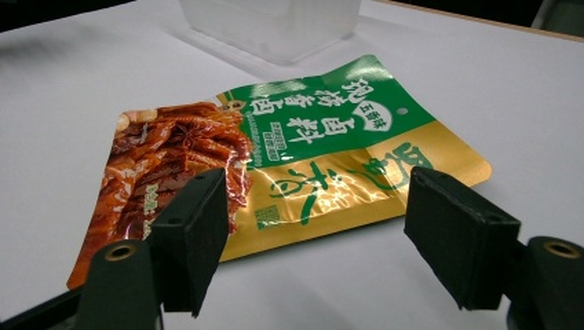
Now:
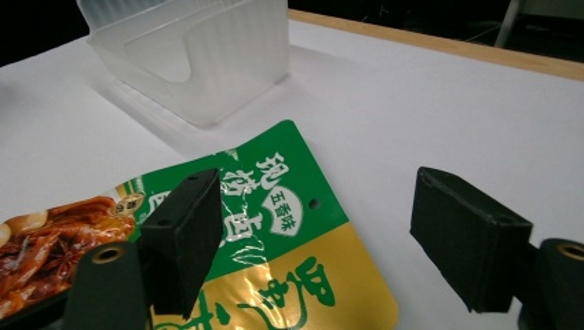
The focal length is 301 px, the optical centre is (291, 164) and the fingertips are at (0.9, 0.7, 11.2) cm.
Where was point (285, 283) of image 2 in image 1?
[384, 160]
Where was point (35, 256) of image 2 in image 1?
[159, 133]
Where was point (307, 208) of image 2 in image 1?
[396, 113]
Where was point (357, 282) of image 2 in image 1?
[451, 154]
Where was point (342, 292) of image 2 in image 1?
[438, 161]
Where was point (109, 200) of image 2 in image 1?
[211, 104]
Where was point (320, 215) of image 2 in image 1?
[408, 117]
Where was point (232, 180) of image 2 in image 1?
[322, 96]
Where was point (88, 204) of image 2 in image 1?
[192, 107]
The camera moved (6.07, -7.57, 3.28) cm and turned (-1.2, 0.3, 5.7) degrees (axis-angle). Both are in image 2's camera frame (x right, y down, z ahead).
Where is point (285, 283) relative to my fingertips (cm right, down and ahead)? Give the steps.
Same point in image 1: (384, 160)
Lens distortion: small
Without the rotation = (384, 160) rotated by (1.2, -0.3, -5.7) degrees = (381, 145)
Shift in y = 145 - 283 = -138 px
Pixels from centre = 145 - 164 = -19 px
Depth = (focal length * move down - pixels from centre * move ahead) / shift = (301 * (-7.57) - (-19) * 3.28) / (-138) = (-2278.57 - (-62.32)) / (-138) = -2216.25 / (-138) = 16.1 cm
Right of the camera = (x - centre x) * depth / focal length = (285 - 291) * 16.1 / 301 = -0.3 cm
Down from the camera = (y - centre y) * depth / focal length = (283 - 164) * 16.1 / 301 = 6.4 cm
From the fingertips = (right, down, depth) - fingertips = (-0.3, 6.4, 16.1) - (0.9, 0.7, 11.2) = (-1.2, 5.7, 4.9) cm
Between the fingers? no
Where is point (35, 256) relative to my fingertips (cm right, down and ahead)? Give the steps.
Same point in image 1: (159, 133)
Lens distortion: small
Without the rotation = (159, 133) rotated by (1.2, -0.3, -5.7) degrees = (154, 140)
Shift in x = 154 - 35 = 119 px
Pixels from centre = 154 - 291 = -137 px
Depth = (focal length * move right - pixels from centre * move ahead) / shift = (301 * 6.07 - (-137) * 3.28) / 119 = (1827.07 - (-449.36)) / 119 = 2276.43 / 119 = 19.1 cm
Right of the camera ~ -16.5 cm
Down from the camera ~ 5.9 cm
From the fingertips = (right, down, depth) - fingertips = (-16.5, 5.9, 19.1) - (0.9, 0.7, 11.2) = (-17.4, 5.2, 7.9) cm
Between the fingers? no
